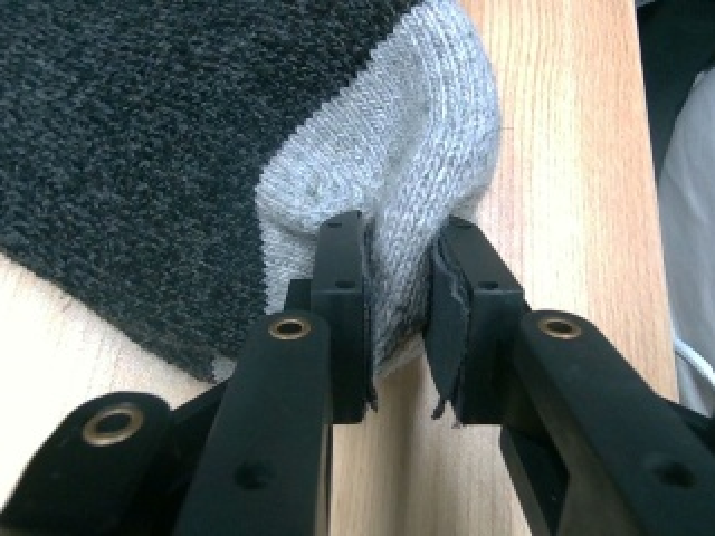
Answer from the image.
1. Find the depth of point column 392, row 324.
Roughly 9.7 cm.
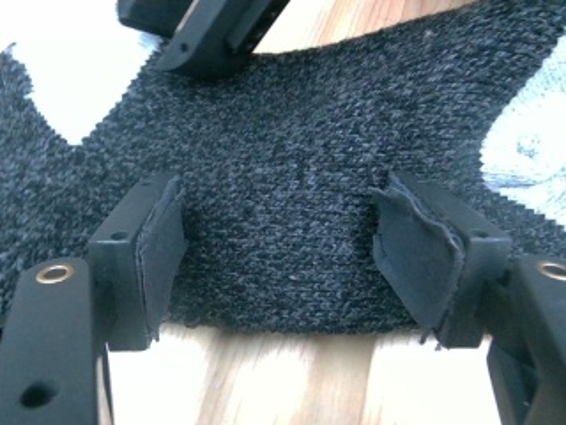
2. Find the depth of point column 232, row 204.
Roughly 9.8 cm.
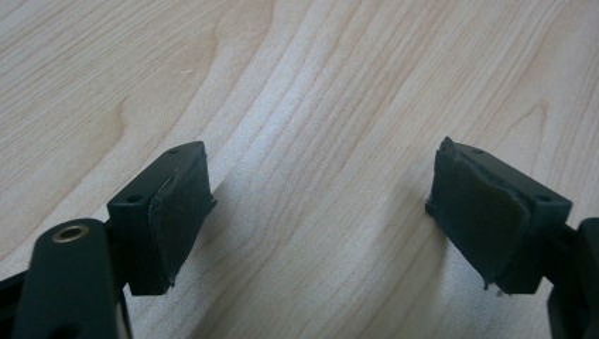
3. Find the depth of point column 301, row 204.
Roughly 10.2 cm.
